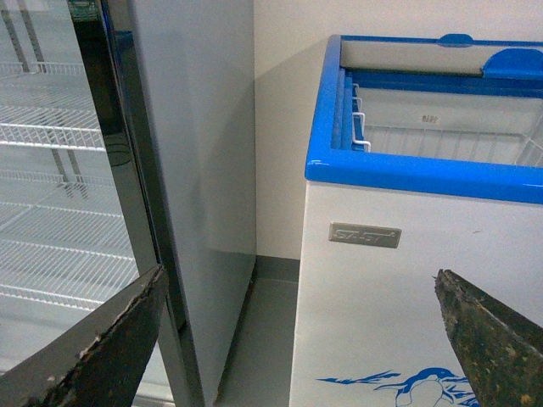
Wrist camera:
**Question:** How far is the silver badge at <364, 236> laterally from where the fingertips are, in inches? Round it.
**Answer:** Right by 3 in.

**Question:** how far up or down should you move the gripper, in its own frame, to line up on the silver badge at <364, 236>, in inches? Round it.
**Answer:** Down by 5 in.

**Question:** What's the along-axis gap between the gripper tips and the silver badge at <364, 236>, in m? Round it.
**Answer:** 0.20 m.

